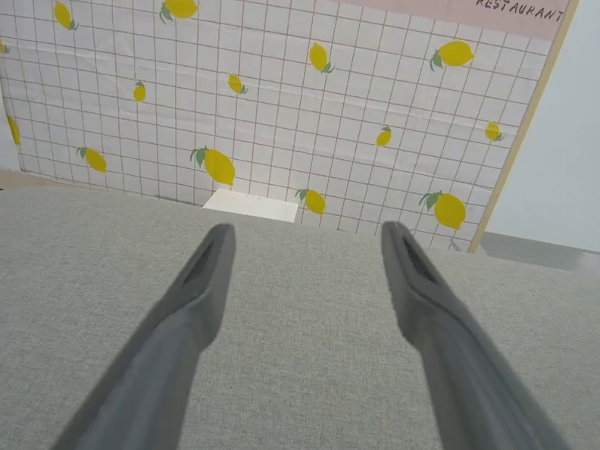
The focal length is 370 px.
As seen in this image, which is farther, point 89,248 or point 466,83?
point 466,83

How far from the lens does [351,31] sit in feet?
2.342

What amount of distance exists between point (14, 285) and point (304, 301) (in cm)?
22.7

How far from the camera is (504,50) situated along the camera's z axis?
2.296ft

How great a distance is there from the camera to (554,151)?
947mm

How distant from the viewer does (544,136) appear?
93.2 centimetres

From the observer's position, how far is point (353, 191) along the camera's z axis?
0.871 metres

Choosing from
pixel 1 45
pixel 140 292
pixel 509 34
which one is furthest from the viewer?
pixel 1 45

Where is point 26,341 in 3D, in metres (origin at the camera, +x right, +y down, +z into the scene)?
(-0.181, 0.077, 0.242)

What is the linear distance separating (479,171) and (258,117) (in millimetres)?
494

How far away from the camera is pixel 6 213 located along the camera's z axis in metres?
0.374

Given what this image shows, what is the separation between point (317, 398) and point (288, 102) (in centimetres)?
66.8

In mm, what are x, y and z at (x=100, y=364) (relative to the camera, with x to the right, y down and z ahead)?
(-126, 88, 236)

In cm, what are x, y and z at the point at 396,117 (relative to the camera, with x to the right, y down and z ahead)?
(20.1, -22.6, 78.1)

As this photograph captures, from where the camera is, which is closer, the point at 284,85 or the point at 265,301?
the point at 265,301

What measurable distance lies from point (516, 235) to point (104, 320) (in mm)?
1099

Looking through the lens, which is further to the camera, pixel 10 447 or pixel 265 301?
pixel 265 301

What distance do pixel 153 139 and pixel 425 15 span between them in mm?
635

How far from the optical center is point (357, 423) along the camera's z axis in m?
0.226

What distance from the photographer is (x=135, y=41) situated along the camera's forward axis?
2.498 ft

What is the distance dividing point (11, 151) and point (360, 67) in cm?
87.9

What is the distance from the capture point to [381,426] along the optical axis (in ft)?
0.749

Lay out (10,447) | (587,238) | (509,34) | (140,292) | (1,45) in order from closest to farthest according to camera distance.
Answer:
(10,447), (140,292), (509,34), (1,45), (587,238)
